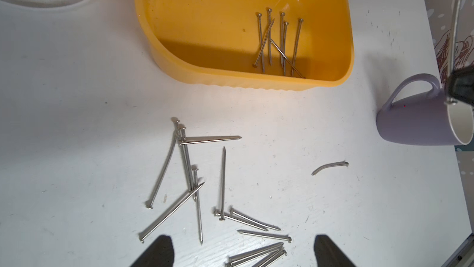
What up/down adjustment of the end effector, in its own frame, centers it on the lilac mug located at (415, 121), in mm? The TCP, moving up or down in the gripper's frame to center on the lilac mug located at (415, 121), needs to go 36 millimeters down.
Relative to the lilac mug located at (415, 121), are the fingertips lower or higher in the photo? In the photo, the fingertips appear lower than the lilac mug located at (415, 121).
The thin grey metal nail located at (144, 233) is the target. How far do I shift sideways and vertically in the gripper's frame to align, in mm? Move the gripper 96 millimeters left and 78 millimeters down.
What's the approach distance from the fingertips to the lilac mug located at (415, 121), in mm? 214 millimeters in the pointing direction.
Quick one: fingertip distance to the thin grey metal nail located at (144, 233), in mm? 140 millimeters in a straight line.
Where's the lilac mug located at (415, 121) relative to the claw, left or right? Right for the lilac mug located at (415, 121).
